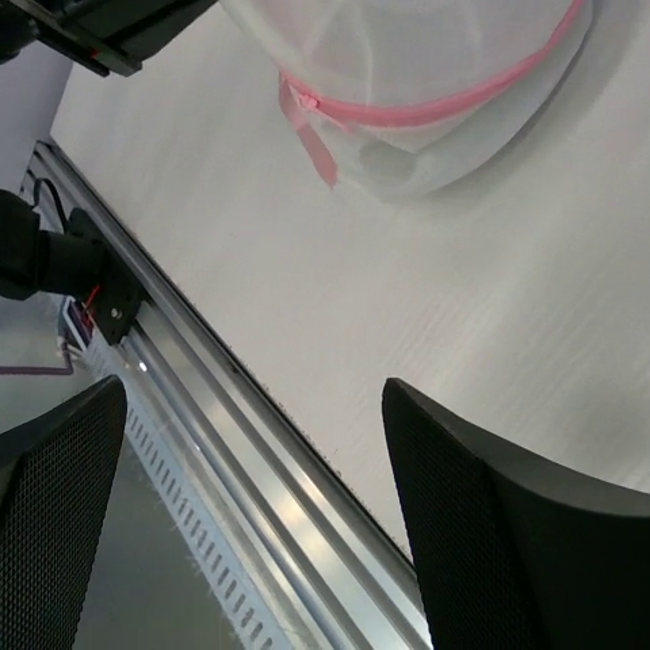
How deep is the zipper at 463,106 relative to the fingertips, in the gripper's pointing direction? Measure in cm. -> 12.9 cm from the fingertips.
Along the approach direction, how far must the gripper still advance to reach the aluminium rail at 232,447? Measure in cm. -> Approx. 9.9 cm.
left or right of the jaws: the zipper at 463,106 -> For the zipper at 463,106, it's right.
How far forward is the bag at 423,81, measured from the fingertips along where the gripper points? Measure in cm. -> That'd be 12.6 cm.
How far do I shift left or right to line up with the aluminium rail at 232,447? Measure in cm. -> About 1.9 cm left.
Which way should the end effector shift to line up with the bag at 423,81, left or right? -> Right for the bag at 423,81.
